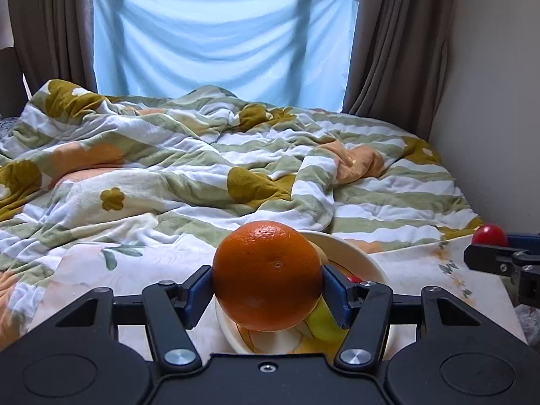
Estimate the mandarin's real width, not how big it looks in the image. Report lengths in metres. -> From the image, the width of the mandarin is estimated at 0.049m.
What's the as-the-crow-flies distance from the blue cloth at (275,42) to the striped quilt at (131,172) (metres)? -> A straight line from the blue cloth at (275,42) to the striped quilt at (131,172) would be 0.975m long.
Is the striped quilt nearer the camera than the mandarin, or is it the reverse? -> When the striped quilt and the mandarin are compared by distance to the camera, the closer is the mandarin.
